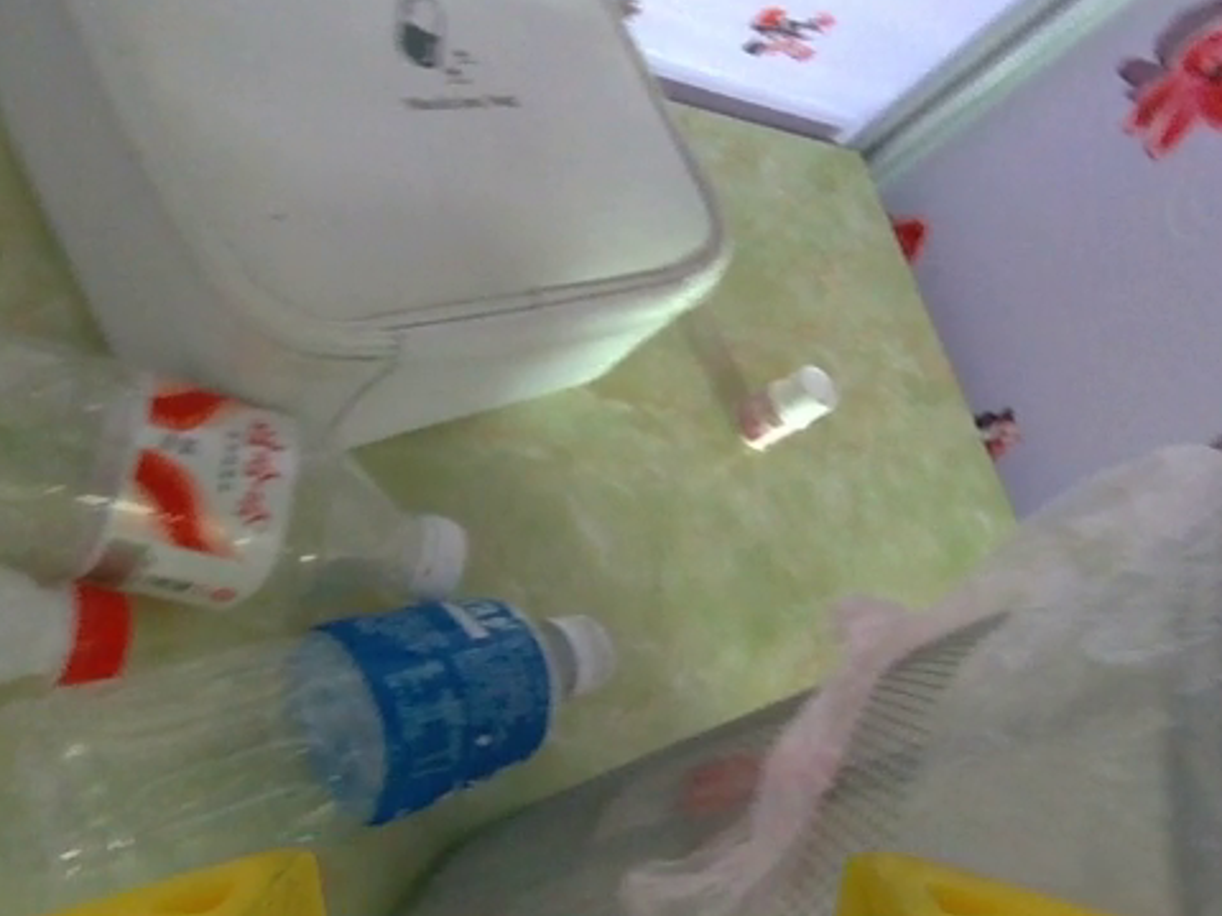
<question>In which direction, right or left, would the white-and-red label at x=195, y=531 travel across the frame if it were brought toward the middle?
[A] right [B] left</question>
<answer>[A] right</answer>
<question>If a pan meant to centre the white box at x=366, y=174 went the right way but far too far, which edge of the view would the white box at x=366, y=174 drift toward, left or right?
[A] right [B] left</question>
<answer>[A] right</answer>
